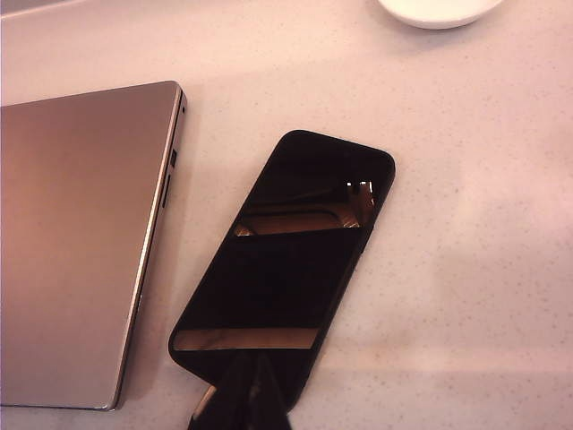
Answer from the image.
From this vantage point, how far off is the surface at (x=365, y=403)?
Its depth is about 20 cm.

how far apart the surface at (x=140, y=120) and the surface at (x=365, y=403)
They're about 24 cm apart.

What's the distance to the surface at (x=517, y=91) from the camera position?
Depth: 27 cm.

